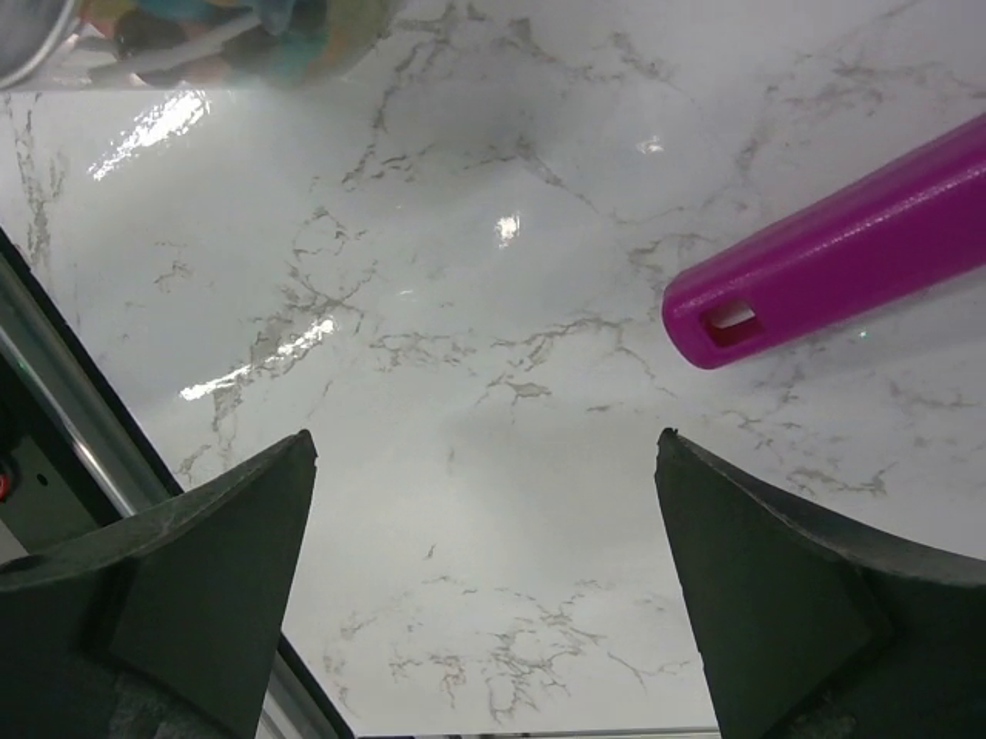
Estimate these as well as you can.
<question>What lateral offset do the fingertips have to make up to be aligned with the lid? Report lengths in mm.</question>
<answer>64 millimeters to the left.</answer>
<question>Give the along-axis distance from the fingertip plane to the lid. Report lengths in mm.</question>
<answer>13 millimeters.</answer>
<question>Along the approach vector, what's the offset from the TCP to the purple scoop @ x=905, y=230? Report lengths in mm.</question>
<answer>10 millimeters.</answer>
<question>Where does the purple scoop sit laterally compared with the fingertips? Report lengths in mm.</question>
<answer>79 millimeters to the right.</answer>
